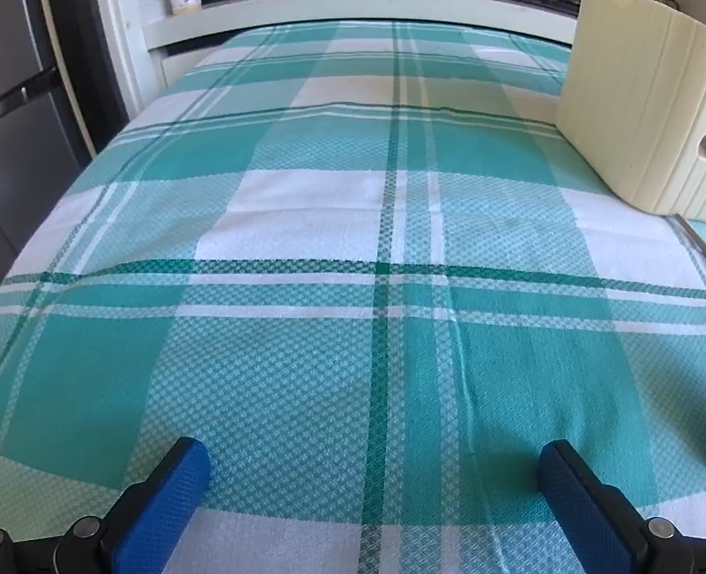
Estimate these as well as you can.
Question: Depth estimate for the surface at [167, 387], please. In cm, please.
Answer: 12.4

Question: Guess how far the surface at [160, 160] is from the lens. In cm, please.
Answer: 23.5

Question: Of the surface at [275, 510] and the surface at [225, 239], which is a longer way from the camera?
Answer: surface at [225, 239]

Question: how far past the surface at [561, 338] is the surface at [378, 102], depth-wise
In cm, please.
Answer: 14.5

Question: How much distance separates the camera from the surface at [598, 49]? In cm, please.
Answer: 18.2

